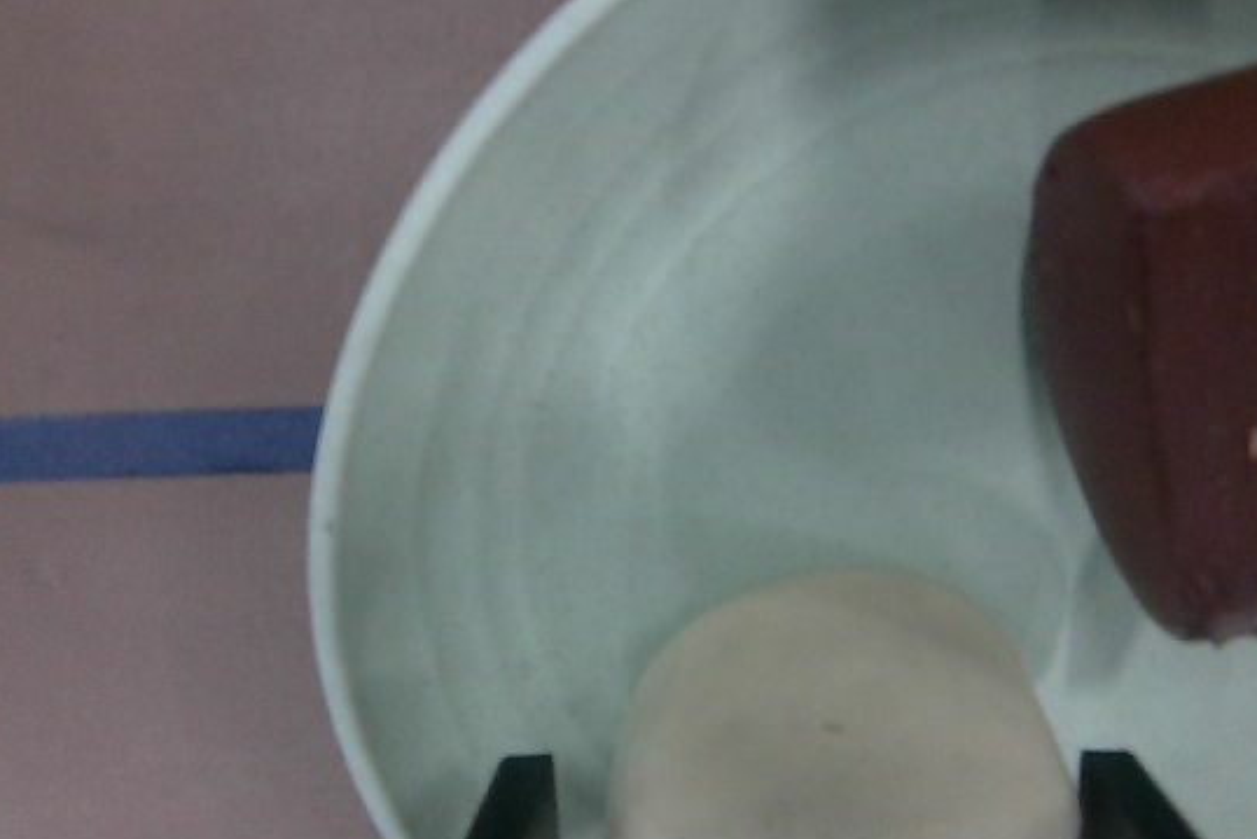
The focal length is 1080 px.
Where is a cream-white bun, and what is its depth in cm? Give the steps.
Position in the image: (839, 779)
Edge pixels: (608, 835), (1037, 703)
Apparent size = √((1037 − 608)² + (835 − 703)²) = 449 px
True size ≈ 5.7 cm
Distance from the camera = focal length × true size / apparent size = 1080 × 5.7 / 449 = 13.7 cm
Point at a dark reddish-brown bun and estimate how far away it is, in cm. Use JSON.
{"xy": [1248, 337], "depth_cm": 10.4}
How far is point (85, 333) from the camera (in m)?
0.14
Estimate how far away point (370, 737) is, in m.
0.14
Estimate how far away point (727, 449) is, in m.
0.15
